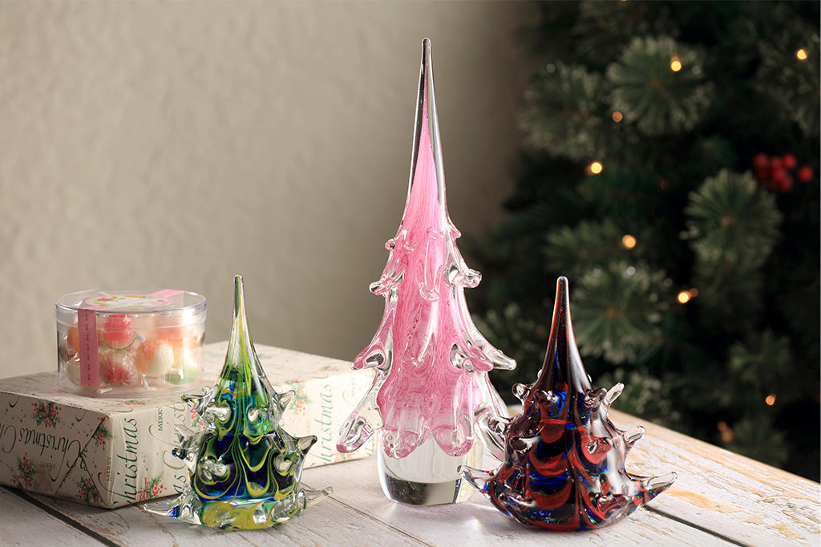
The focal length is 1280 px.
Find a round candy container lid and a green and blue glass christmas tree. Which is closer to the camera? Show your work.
Round candy container lid: at (133, 302), depth ~ 64.3 cm
Green and blue glass christmas tree: at (240, 448), depth ~ 56.7 cm
Depths: 56.7 < 64.3
Closer to the camera: green and blue glass christmas tree
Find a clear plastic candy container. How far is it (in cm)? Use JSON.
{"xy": [130, 342], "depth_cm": 62.0}
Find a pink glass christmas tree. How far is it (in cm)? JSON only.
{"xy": [426, 341], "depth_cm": 60.3}
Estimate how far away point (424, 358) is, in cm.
60.3
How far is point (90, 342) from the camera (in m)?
0.619
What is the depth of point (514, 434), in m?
0.577
